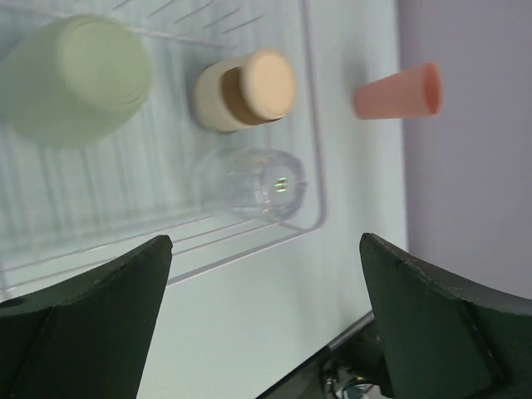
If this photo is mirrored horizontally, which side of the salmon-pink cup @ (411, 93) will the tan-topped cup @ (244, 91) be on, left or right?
right
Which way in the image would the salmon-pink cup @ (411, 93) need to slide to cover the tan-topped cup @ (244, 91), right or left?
left
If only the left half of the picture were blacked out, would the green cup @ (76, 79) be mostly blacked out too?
yes
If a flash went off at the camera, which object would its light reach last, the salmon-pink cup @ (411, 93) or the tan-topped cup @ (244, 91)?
the salmon-pink cup
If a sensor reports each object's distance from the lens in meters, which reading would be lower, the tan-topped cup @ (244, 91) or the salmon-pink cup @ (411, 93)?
the tan-topped cup
